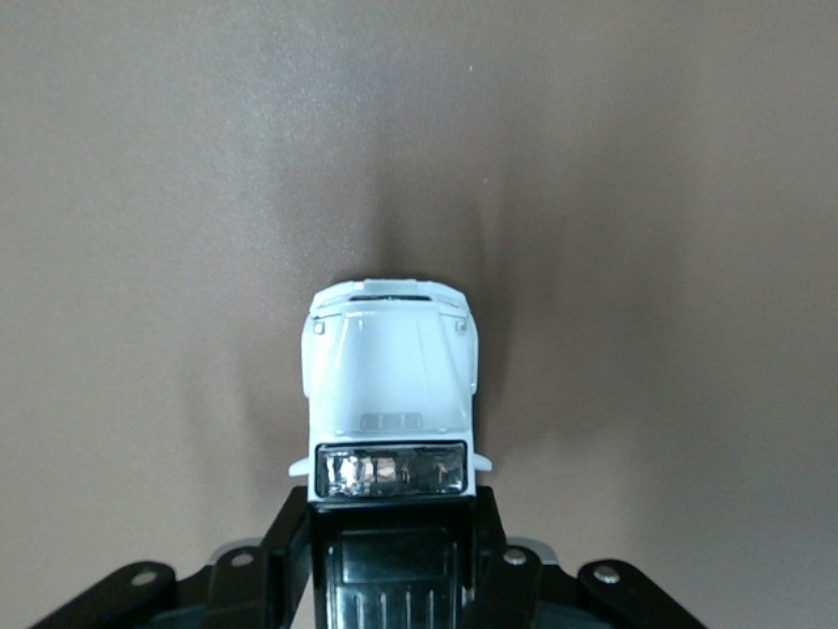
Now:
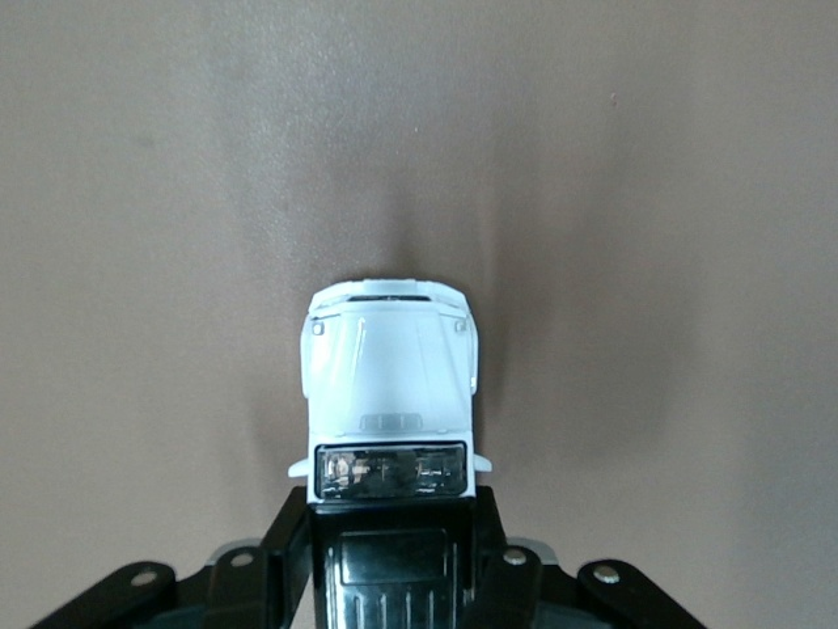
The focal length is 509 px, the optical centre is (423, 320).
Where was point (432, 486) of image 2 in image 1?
moved
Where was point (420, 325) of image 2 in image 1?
moved
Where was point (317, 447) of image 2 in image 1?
moved
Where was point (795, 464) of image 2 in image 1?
out of view
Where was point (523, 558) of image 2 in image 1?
on the gripper
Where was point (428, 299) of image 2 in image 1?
moved
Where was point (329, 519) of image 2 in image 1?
moved
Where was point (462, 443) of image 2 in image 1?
moved
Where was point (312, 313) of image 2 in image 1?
moved
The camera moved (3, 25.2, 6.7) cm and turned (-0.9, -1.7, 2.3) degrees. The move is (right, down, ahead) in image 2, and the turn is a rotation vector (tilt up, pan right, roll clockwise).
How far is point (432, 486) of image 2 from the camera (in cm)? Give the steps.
Match in image 1: it moved, so can't triangulate
Depth by eye ≈ 13.6 cm
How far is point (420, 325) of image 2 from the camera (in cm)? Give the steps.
Match in image 1: it moved, so can't triangulate
Depth by eye ≈ 14.0 cm
